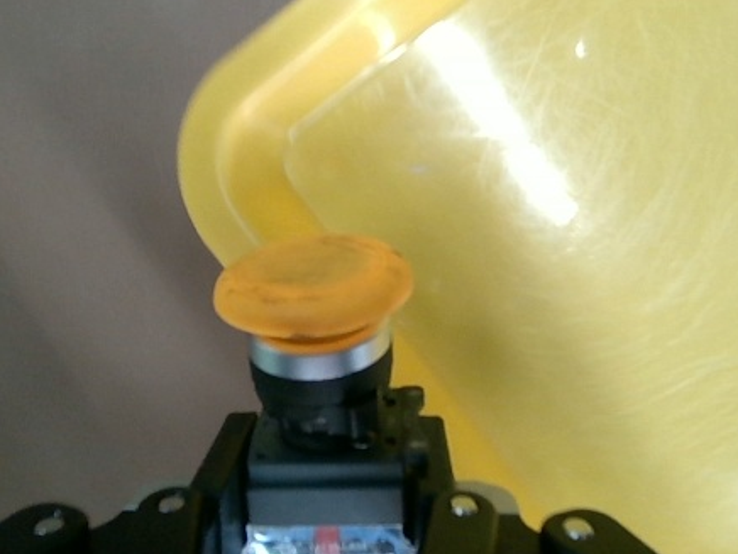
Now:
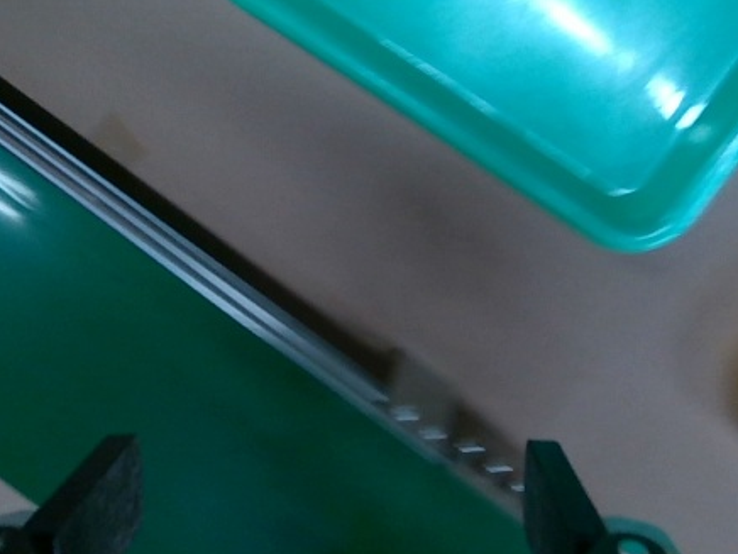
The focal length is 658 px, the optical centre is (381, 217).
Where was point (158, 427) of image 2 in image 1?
out of view
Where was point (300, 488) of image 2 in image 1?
out of view
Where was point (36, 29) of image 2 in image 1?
out of view
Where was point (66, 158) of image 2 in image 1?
out of view
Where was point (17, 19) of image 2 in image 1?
out of view
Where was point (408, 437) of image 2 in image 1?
out of view
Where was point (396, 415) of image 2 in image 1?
out of view
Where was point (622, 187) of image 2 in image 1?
out of view
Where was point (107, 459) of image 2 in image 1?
on the gripper
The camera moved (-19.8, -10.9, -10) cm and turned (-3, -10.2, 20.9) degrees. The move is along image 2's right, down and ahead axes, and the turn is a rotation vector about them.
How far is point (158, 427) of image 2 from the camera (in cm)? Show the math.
In image 1: out of view, so can't triangulate
Depth by eye ≈ 30.0 cm
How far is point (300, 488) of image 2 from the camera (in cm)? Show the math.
In image 1: out of view, so can't triangulate
Depth by eye ≈ 29.4 cm
